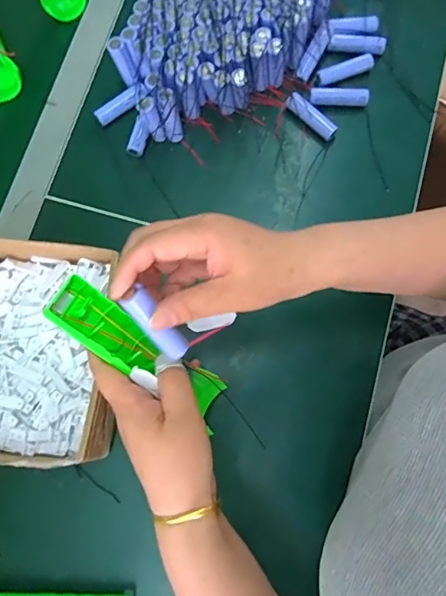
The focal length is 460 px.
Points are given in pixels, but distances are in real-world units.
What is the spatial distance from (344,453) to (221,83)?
0.40 m

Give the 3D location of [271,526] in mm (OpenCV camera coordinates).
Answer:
(48, 223, 457)

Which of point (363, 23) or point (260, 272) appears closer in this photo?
point (260, 272)

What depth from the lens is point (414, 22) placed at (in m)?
0.55

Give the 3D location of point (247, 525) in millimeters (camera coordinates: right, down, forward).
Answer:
(24, 223, 460)

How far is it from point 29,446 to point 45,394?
4.7 centimetres

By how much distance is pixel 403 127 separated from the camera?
1.724 feet

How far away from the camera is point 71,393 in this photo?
1.438ft

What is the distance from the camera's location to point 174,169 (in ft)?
1.70

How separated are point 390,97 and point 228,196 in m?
0.23

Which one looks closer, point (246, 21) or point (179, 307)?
point (179, 307)

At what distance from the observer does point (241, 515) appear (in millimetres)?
463

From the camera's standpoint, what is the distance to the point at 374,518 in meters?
0.27

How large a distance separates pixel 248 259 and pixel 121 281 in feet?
0.28

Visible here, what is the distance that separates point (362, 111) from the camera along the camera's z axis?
1.735ft

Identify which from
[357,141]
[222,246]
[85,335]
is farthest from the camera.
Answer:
[357,141]

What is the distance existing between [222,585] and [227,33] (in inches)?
19.58

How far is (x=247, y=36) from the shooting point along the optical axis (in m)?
0.48

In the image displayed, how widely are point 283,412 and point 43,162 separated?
0.39 meters

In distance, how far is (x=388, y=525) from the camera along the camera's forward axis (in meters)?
0.26

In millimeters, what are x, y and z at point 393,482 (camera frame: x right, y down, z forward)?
(101, 109, 276)

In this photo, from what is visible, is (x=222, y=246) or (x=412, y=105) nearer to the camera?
(x=222, y=246)

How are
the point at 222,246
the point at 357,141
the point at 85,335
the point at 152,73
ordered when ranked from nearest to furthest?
the point at 222,246 < the point at 85,335 < the point at 152,73 < the point at 357,141
